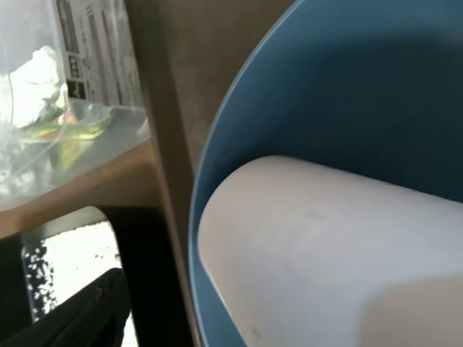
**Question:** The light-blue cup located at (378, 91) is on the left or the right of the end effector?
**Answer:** right

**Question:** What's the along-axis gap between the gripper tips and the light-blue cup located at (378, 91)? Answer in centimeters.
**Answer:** 4.9 centimeters

